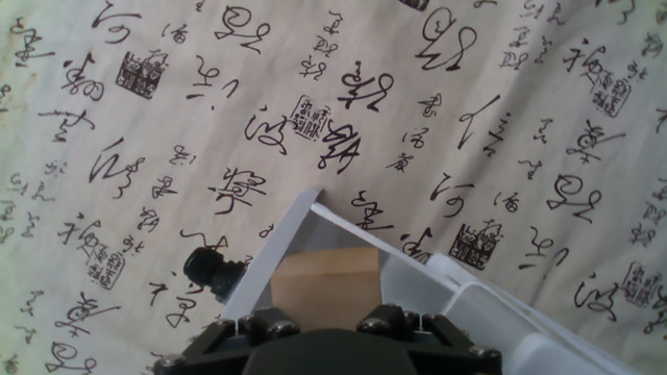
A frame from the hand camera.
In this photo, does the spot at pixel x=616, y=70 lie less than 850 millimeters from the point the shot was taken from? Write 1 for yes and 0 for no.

1

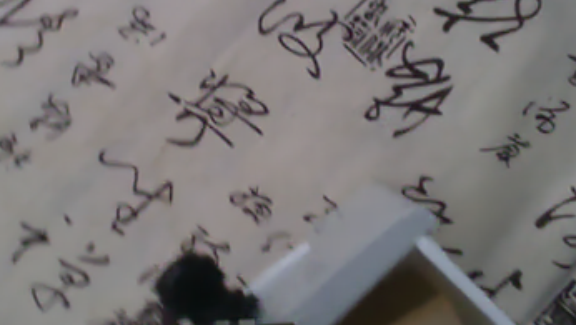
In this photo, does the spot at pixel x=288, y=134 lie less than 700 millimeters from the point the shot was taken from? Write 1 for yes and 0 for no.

1

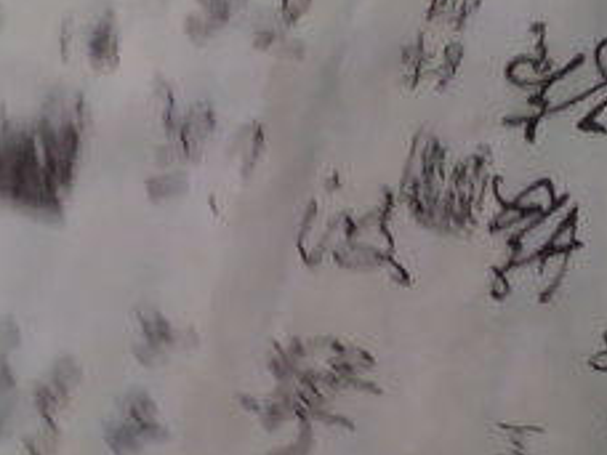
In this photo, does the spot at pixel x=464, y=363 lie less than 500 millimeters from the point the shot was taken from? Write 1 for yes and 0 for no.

1

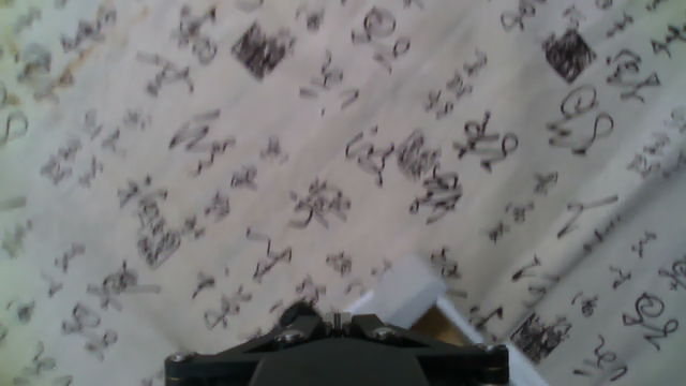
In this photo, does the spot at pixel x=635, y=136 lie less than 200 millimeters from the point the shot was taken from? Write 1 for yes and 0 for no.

0

